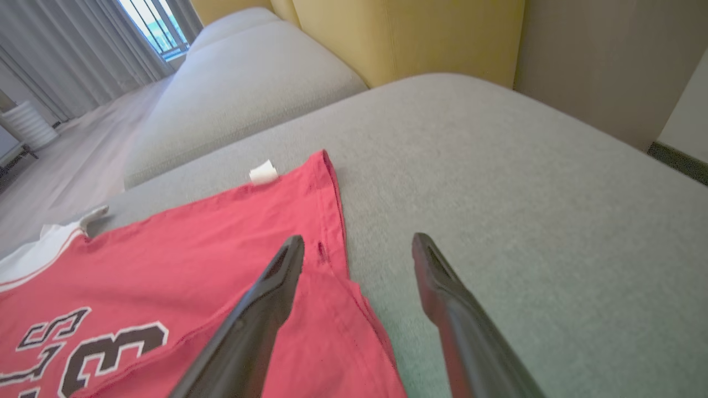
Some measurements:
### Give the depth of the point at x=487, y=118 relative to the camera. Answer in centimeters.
29.0cm

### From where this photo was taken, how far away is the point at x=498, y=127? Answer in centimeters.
27.5cm

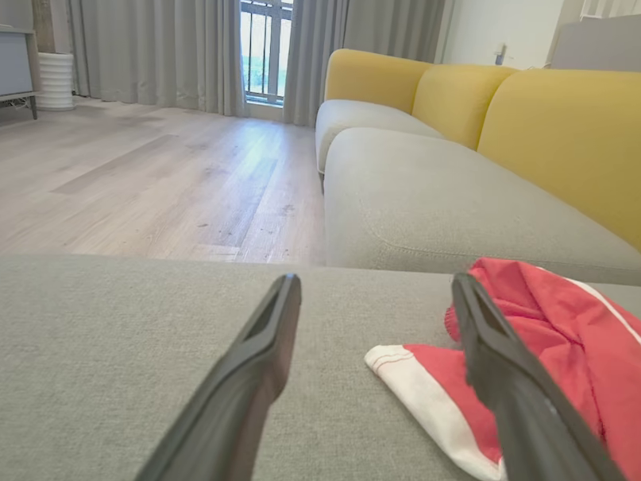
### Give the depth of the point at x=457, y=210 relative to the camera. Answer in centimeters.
67.6cm

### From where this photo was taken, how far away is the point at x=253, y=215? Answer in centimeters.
151.9cm

